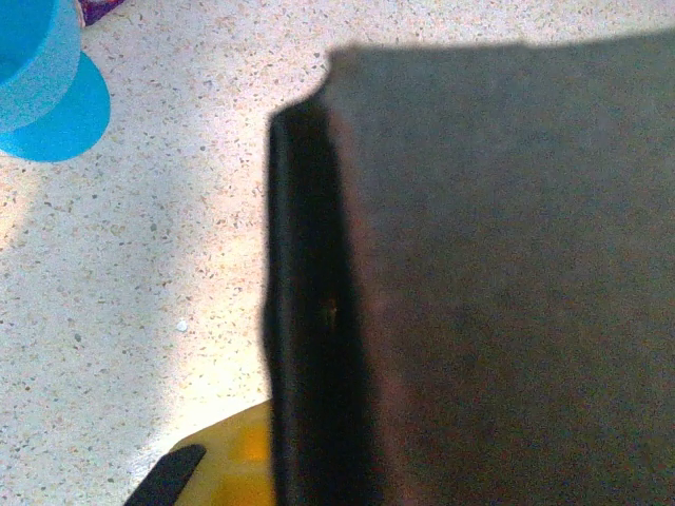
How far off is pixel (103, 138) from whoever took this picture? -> 25.5 cm
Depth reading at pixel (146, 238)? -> 27.3 cm
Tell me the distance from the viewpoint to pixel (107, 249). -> 26.4 cm
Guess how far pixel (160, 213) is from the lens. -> 27.4 cm
